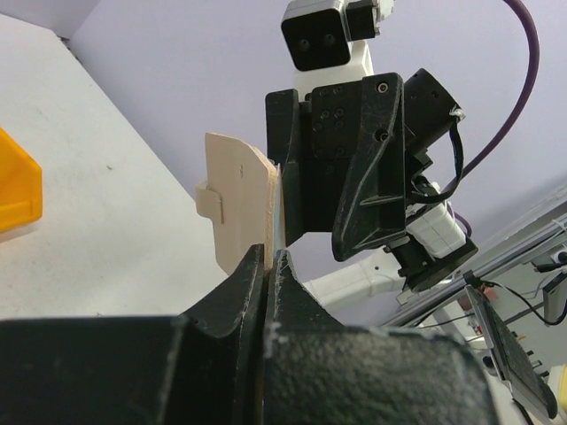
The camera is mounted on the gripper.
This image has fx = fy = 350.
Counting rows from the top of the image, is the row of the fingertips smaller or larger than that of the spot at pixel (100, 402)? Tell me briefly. The row number is smaller for the fingertips.
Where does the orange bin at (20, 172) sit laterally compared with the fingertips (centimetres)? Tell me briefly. Around 31.2 centimeters to the left.
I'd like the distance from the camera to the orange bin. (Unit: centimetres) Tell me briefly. Looks like 41.4 centimeters.
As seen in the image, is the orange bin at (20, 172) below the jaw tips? No.
